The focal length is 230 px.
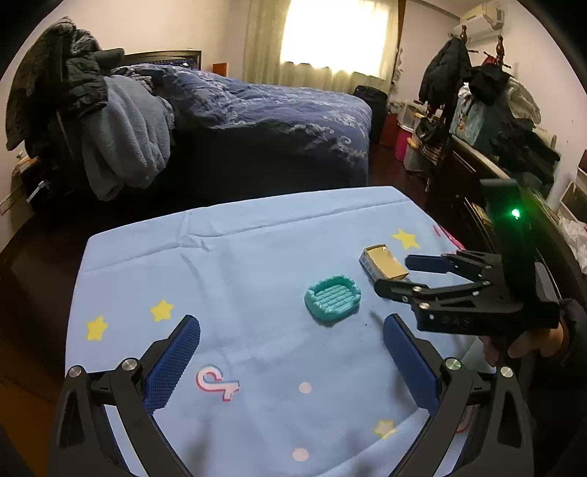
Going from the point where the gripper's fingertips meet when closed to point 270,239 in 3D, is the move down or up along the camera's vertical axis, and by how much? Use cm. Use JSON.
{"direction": "up", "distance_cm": 5.0}

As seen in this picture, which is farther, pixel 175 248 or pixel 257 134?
pixel 257 134

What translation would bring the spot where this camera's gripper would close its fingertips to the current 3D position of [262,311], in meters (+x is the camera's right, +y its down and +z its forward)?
(-0.025, 0.019, 0.068)

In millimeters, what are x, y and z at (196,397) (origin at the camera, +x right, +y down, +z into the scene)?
(-71, 110, 133)

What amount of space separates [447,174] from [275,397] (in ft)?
5.173

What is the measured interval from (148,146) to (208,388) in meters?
0.553

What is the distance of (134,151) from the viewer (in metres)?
0.401

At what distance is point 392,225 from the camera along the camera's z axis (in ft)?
1.074

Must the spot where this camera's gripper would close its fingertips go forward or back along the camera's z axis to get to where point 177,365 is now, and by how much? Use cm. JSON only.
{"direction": "back", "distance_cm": 4.9}

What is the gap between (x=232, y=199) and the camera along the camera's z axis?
0.772 metres

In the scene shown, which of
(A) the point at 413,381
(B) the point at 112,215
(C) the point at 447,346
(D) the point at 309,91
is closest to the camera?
(A) the point at 413,381

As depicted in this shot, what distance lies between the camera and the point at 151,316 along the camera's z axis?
17.5 centimetres

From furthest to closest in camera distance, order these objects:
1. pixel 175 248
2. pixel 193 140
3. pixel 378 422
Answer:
pixel 193 140
pixel 175 248
pixel 378 422

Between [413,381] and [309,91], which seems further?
[309,91]

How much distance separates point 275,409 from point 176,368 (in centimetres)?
9.6

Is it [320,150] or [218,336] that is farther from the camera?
[320,150]

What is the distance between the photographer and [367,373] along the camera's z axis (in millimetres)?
163

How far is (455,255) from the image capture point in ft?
0.635

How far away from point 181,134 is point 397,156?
2449 mm

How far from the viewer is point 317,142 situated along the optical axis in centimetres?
56.7

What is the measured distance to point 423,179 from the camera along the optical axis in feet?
6.195

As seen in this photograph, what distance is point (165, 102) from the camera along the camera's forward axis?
1.728ft

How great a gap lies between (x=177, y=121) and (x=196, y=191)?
0.939 ft

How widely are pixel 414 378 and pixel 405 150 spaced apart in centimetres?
270.7

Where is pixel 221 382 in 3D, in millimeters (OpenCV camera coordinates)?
(-52, 100, 146)

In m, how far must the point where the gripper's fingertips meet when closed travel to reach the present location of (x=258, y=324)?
0.071

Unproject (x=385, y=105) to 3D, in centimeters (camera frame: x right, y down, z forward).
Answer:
(120.6, -185.6, 221.3)
